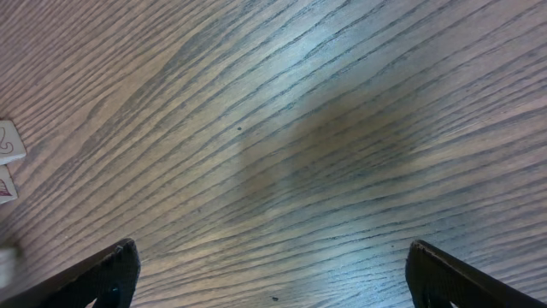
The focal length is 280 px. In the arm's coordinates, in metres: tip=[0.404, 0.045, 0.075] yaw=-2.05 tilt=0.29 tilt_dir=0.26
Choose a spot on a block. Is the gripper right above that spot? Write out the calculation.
Block: pixel (18, 151)
Where the gripper would land: (297, 181)
Offset right in the picture ~ -0.217 m
Offset up in the picture ~ 0.009 m
Picture right, in the arm's axes = (cos(yaw), sin(yaw)) = (cos(-2.05), sin(-2.05)) = (-0.461, -0.887)
Picture up, in the arm's axes = (-sin(yaw), cos(yaw)) = (0.887, -0.461)
Move = offset right * picture right + offset up * picture up = -0.217 * (-0.461, -0.887) + 0.009 * (0.887, -0.461) = (0.108, 0.188) m
New position = tip + move = (0.404, 0.045) + (0.108, 0.188) = (0.512, 0.233) m
Distance to move = sqrt(0.108**2 + 0.188**2) = 0.217 m
Lined up (within 0.02 m)? 0.217 >= 0.02, so no
